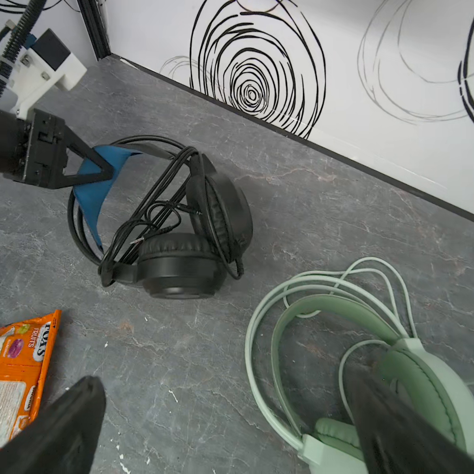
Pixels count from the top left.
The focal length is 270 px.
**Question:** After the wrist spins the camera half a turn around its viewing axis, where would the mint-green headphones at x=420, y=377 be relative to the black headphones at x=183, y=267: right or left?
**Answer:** left

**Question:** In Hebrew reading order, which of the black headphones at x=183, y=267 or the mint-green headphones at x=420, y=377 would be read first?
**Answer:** the mint-green headphones

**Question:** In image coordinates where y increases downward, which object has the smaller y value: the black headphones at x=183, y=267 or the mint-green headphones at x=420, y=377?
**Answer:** the black headphones

